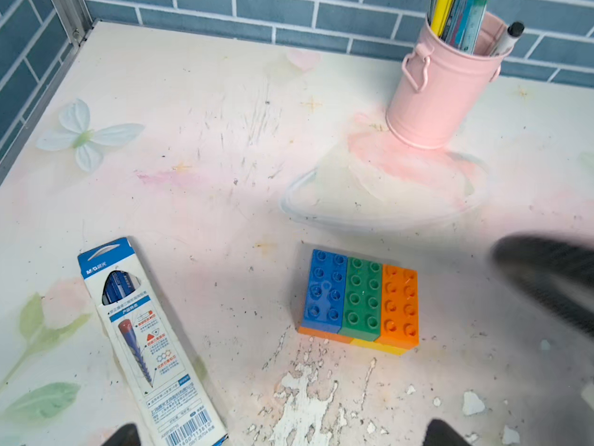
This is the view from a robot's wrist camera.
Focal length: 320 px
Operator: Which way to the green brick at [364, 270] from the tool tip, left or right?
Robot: Right
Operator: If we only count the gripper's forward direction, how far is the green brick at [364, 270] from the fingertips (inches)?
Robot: ~7 in
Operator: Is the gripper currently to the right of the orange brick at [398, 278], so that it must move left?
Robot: No
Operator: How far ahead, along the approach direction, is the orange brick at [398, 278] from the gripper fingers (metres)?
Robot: ~0.18 m
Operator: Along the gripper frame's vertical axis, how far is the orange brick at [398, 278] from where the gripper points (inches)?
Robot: Down 3 in
